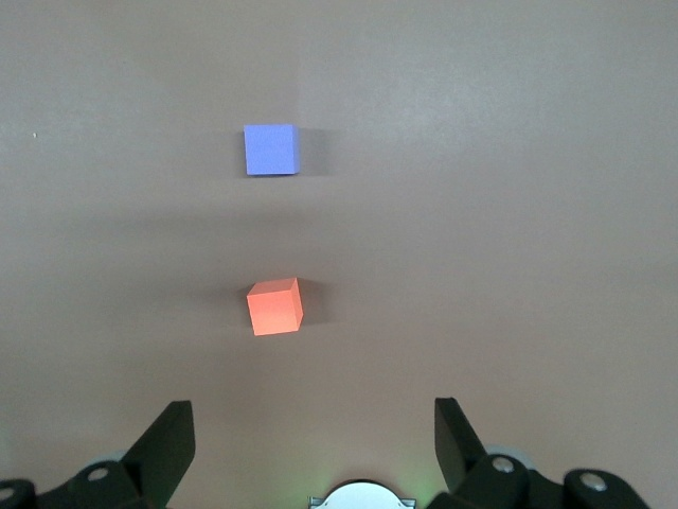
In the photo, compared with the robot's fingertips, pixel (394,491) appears lower.
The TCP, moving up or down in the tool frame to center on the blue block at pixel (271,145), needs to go 0.16 meters up.
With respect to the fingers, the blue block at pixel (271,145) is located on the left.
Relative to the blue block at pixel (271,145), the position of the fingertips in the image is lower.
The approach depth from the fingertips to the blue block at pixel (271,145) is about 0.36 meters.
